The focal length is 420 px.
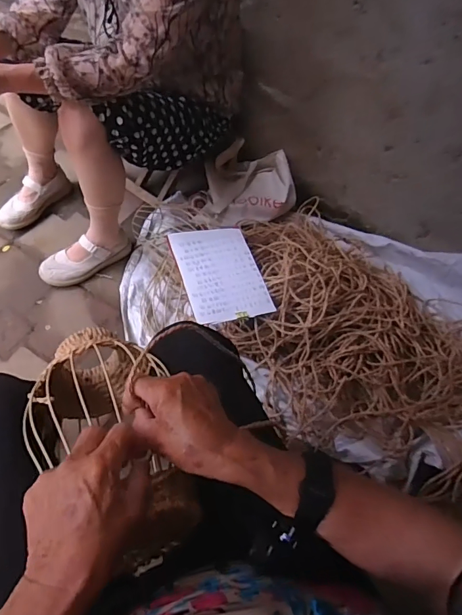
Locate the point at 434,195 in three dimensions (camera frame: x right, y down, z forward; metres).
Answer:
(0.545, -0.304, 1.125)

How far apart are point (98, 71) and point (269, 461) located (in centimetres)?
73.1

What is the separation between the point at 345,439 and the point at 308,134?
83.7cm

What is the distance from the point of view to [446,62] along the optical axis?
883mm

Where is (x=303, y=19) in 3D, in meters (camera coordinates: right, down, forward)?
(0.175, -0.693, 0.961)

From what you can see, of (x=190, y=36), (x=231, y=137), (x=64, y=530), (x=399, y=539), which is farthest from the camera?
(x=231, y=137)

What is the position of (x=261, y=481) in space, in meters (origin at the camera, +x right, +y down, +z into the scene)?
(0.025, 0.146, 0.368)

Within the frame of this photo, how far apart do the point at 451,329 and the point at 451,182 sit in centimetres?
40.2

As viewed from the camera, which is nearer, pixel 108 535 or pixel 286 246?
pixel 108 535

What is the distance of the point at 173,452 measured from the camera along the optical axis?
37.4 centimetres

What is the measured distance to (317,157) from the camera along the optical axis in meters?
1.250

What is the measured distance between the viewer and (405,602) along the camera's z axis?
0.385 meters

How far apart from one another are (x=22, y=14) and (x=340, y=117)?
798 millimetres

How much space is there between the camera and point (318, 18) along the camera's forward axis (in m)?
0.945

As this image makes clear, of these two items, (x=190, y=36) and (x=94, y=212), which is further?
(x=94, y=212)

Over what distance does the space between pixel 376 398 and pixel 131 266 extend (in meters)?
0.722

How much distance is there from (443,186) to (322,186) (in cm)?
35.6

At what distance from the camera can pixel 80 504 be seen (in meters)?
0.312

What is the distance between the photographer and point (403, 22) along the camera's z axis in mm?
866

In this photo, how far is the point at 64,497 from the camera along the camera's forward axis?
0.316 meters

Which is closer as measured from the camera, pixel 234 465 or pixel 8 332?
pixel 234 465

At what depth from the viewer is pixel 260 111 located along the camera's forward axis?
3.942 feet

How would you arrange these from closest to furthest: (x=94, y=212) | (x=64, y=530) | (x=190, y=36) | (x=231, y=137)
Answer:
(x=64, y=530) → (x=190, y=36) → (x=94, y=212) → (x=231, y=137)
